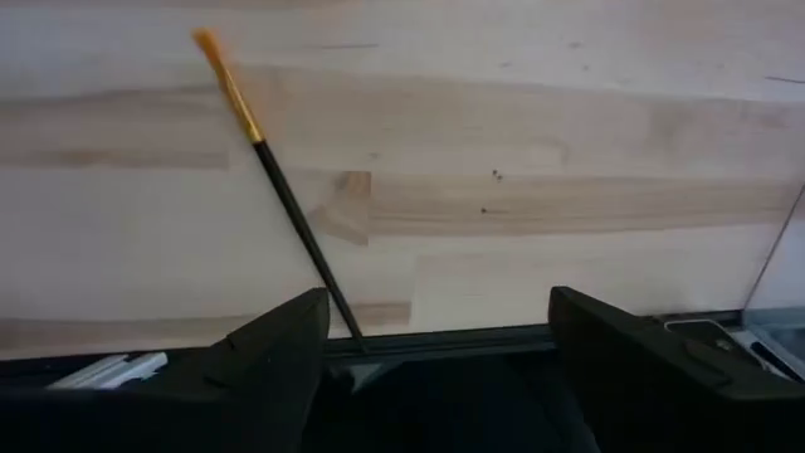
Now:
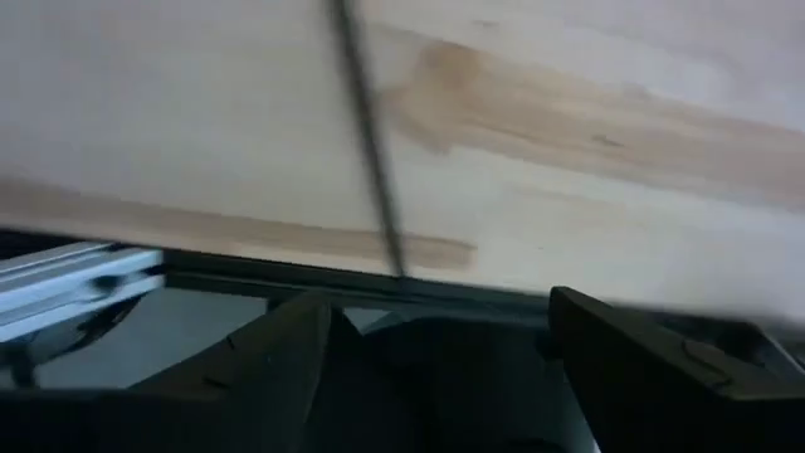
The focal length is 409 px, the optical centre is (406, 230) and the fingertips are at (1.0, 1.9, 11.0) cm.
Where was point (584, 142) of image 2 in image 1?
[474, 215]
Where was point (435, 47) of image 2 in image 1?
[340, 176]
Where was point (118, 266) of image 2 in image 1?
[141, 369]
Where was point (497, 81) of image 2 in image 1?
[392, 188]
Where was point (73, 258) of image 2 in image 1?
[108, 369]
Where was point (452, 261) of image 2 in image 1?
[394, 318]
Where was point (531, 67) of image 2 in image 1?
[415, 175]
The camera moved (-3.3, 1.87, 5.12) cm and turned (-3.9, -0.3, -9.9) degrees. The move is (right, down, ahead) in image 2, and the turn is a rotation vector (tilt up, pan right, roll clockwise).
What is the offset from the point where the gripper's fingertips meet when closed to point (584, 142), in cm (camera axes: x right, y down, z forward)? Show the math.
In image 1: (474, 215)
Lens distortion: small
Without the rotation = (474, 215) rotated by (3.9, 0.3, 9.9) degrees = (480, 199)
Shift in x = 480 - 584 = -104 px
Pixels from centre = 480 - 406 = 74 px
Depth = (focal length * move right - pixels from centre * move ahead) / shift = (409 * (-3.3) - 74 * 5.12) / (-104) = (-1349.7 - 378.88) / (-104) = -1728.58 / (-104) = 16.6 cm
Right of the camera = (x - centre x) * depth / focal length = (584 - 406) * 16.6 / 409 = 7.2 cm
Down from the camera = (y - centre y) * depth / focal length = (142 - 230) * 16.6 / 409 = -3.6 cm
From the fingertips = (right, down, depth) - fingertips = (7.2, -3.6, 16.6) - (1.0, 1.9, 11.0) = (6.2, -5.5, 5.6) cm
If I closed now, would that point be between the fingertips? no
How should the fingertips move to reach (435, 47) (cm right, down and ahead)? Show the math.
In image 1: (340, 176)
Lens distortion: small
Without the rotation = (340, 176) rotated by (3.9, 0.3, 9.9) degrees = (354, 137)
Shift in y = 137 - 47 = 90 px
Pixels from centre = 137 - 230 = -93 px
Depth = (focal length * move down - pixels from centre * move ahead) / shift = (409 * 1.87 - (-93) * 5.12) / 90 = (764.83 - (-476.16)) / 90 = 1240.99 / 90 = 13.8 cm
Right of the camera = (x - centre x) * depth / focal length = (435 - 406) * 13.8 / 409 = 1.0 cm
Down from the camera = (y - centre y) * depth / focal length = (47 - 230) * 13.8 / 409 = -6.2 cm
From the fingertips = (right, down, depth) - fingertips = (1.0, -6.2, 13.8) - (1.0, 1.9, 11.0) = (0.0, -8.1, 2.8) cm
If I closed now, would that point be between the fingertips? no
